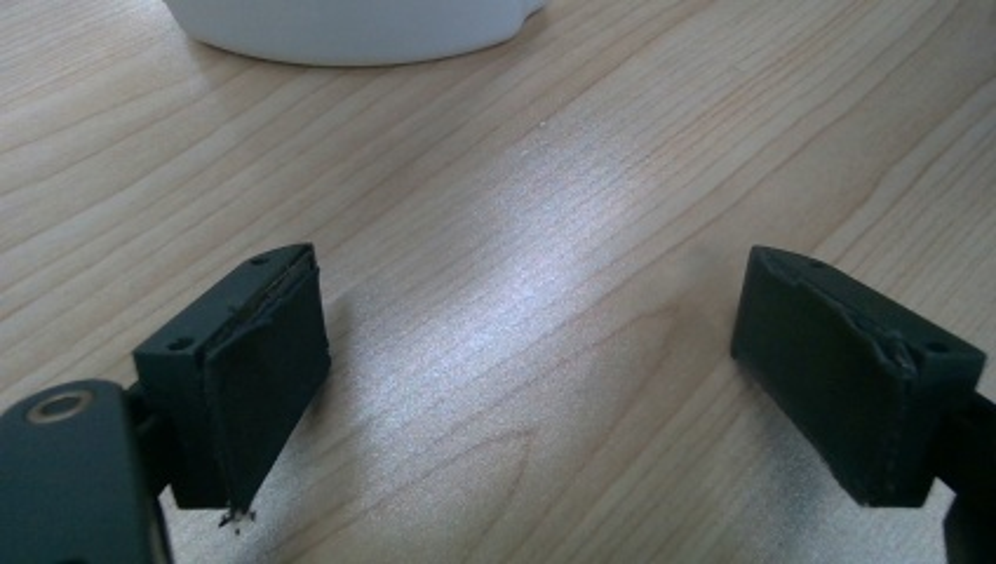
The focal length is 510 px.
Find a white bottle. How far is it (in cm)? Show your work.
Location: (308, 31)
Endpoints: (189, 32), (513, 32)
Apparent size = 513 - 189 = 324 px
Physical size ≈ 8.4 cm
Distance from the camera = focal length × physical size / apparent size = 510 × 8.4 / 324 = 13.2 cm
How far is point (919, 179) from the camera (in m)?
0.122
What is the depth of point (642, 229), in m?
0.115
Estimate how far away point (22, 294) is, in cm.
10.5
